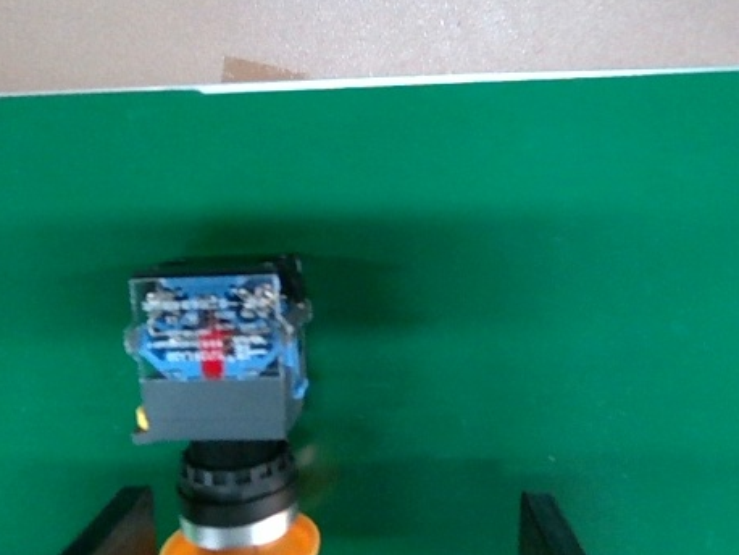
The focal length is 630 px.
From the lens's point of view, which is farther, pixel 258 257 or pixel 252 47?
pixel 252 47

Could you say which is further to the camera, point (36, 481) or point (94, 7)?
point (94, 7)

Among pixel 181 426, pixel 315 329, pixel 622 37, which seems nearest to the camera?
pixel 181 426

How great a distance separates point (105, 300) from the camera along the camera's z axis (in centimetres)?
16.0

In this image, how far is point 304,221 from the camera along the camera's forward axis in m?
0.15

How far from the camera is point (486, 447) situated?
162 millimetres

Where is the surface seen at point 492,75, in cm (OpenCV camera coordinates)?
(4.2, -6.9, 21.0)

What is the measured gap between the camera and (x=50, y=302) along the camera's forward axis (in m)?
0.16

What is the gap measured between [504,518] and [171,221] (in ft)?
0.38

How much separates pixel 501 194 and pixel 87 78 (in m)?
0.16

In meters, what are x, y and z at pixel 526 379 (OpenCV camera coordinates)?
(0.040, 0.026, 0.158)

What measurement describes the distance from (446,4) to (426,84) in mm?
78

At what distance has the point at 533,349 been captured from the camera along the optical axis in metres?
0.16

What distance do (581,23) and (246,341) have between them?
0.510 ft

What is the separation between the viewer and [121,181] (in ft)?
0.50

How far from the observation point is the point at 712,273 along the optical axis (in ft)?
0.49

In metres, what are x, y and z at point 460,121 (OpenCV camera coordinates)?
(0.021, -0.037, 0.146)

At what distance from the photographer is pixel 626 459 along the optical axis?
0.16 meters

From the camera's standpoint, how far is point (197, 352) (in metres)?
0.13

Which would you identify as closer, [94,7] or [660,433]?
[660,433]

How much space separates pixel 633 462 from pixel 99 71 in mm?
211

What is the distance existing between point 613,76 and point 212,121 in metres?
0.10

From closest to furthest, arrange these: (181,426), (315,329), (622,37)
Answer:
(181,426)
(315,329)
(622,37)
